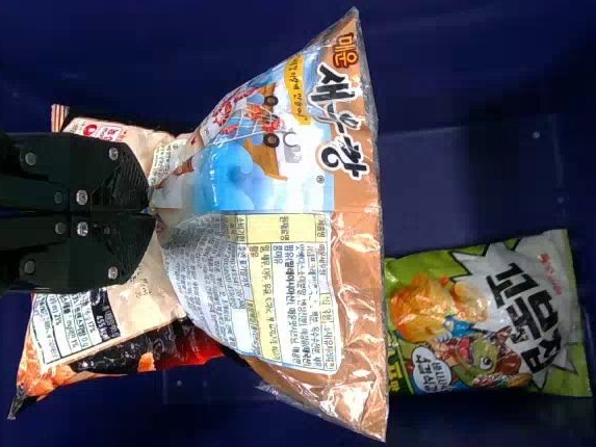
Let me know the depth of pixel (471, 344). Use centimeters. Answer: 23.7 centimeters
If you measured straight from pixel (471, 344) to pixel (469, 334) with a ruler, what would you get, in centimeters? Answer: 0.6 centimeters
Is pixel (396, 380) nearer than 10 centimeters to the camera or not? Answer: no
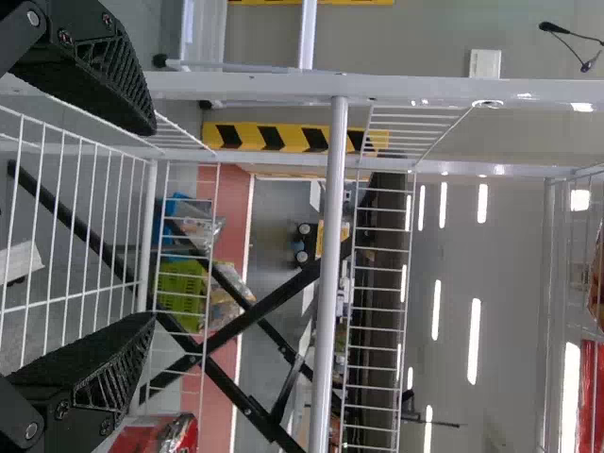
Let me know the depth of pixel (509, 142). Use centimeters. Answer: 145.8 centimeters
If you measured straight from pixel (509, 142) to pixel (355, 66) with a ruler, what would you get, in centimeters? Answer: 68.9 centimeters
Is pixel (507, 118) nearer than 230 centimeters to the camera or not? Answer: yes
